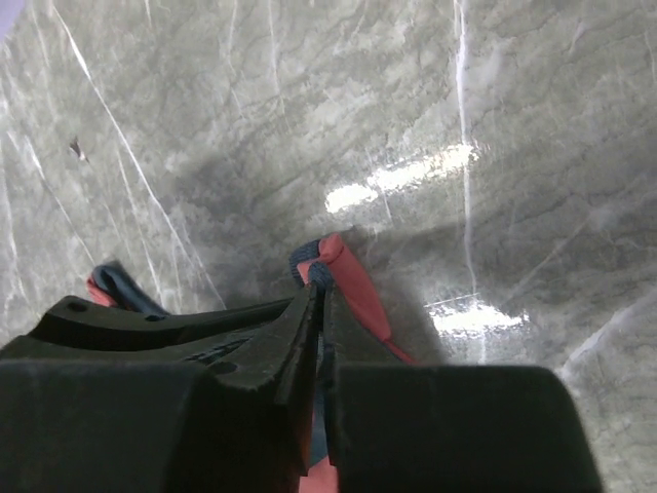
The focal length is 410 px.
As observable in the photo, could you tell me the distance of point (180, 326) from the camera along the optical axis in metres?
0.173

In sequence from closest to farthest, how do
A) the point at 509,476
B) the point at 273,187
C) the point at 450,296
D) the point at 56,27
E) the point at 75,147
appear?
the point at 509,476 → the point at 450,296 → the point at 273,187 → the point at 56,27 → the point at 75,147

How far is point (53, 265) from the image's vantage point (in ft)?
1.050

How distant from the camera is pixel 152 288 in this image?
0.854 ft

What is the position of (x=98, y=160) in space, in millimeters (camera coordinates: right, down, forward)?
(-150, -53, 251)

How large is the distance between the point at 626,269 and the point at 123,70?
0.817 feet

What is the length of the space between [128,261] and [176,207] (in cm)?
6.9

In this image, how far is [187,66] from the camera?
0.194 m

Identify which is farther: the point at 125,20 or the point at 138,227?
the point at 138,227

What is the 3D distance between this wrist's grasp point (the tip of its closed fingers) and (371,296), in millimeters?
31

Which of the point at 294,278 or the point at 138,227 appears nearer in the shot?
the point at 294,278

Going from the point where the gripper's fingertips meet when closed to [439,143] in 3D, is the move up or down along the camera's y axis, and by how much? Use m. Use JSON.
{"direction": "up", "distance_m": 0.055}

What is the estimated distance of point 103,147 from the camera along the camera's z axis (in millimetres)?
244

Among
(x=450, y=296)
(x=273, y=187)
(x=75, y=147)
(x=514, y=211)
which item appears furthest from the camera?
(x=75, y=147)

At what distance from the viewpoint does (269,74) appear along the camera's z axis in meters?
0.173

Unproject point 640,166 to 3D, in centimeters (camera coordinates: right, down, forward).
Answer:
(9.1, -2.3, 11.9)

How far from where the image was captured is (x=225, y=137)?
19.4cm

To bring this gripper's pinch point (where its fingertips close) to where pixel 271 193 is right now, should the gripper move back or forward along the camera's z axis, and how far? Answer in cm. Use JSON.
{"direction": "forward", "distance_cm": 4.1}

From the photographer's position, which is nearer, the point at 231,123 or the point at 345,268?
the point at 345,268

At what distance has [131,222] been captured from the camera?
0.251 meters

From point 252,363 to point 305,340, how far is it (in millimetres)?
29

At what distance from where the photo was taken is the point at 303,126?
172 mm

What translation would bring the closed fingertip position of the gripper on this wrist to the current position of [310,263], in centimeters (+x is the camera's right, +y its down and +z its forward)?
(-0.6, -1.0, 2.3)

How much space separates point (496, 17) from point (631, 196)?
70mm

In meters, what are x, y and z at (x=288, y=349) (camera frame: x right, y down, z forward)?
(-0.011, 0.023, 0.090)

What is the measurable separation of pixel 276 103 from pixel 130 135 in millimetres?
106
